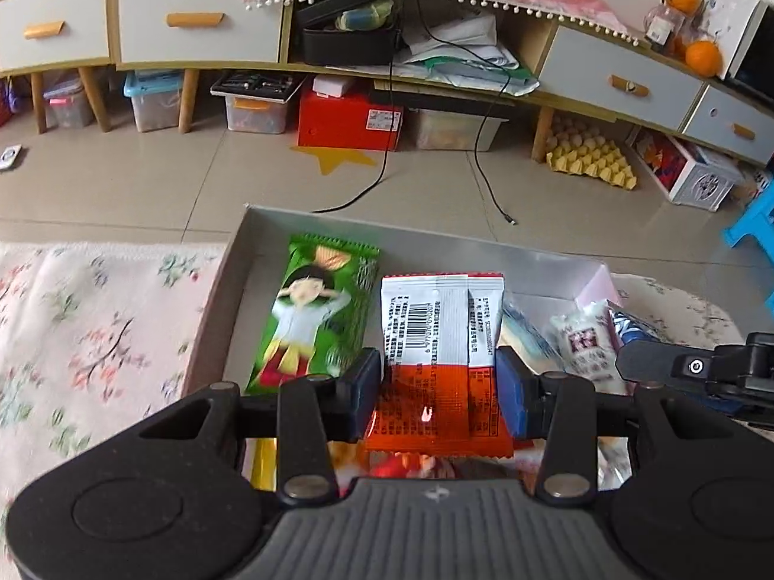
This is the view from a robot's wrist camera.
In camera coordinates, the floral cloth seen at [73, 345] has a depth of 19.3cm.
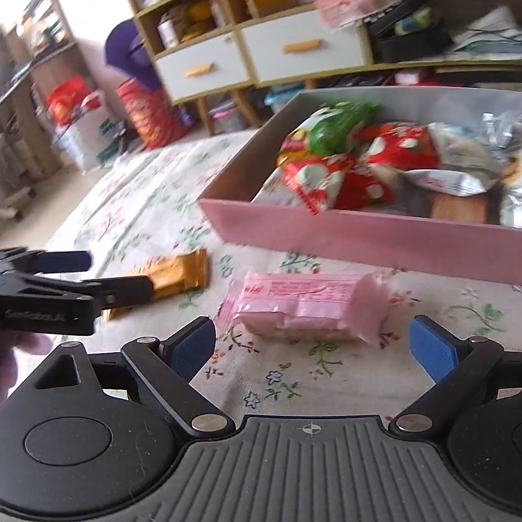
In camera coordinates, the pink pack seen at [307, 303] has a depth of 18.4cm.
